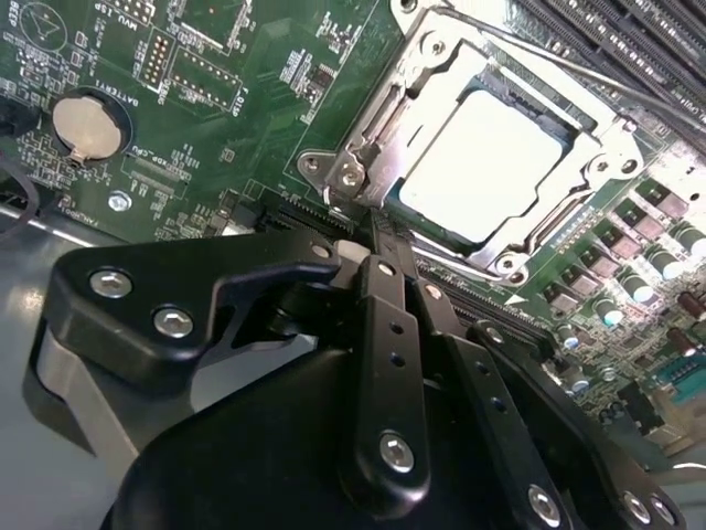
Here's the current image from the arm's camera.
Need the closer of the point at 65,199 and the point at 495,340 to the camera. Return JSON.
Answer:
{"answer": "point at 495,340"}
The closed metal cover @ 601,166: how much farther than the point at 407,307? [millimetres] Return JSON.
Answer:
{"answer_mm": 24}
Work out how far the closed metal cover @ 601,166 is from the point at 523,19. [millimetres] Return JSON.
Answer:
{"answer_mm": 55}
